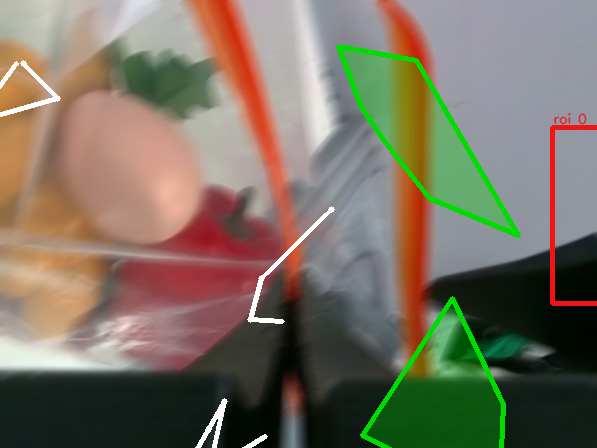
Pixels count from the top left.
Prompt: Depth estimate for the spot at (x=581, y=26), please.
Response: 18.1 in

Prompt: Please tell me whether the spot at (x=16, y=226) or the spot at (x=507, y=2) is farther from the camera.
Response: the spot at (x=507, y=2)

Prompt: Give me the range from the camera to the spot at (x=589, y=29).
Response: 18.1 in

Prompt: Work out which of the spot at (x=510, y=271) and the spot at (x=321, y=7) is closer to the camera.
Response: the spot at (x=510, y=271)

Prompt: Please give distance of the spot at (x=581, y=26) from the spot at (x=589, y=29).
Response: 0.3 in

